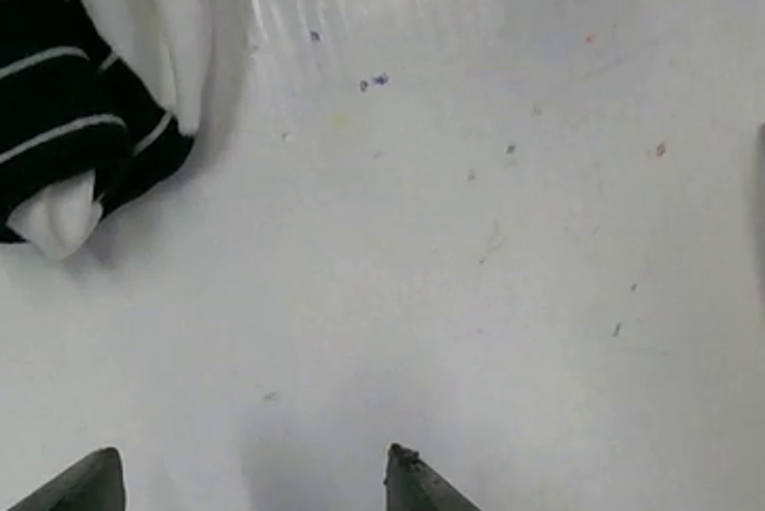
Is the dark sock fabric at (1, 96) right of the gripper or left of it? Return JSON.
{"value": "left"}
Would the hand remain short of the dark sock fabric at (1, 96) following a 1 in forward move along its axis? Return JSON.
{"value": true}
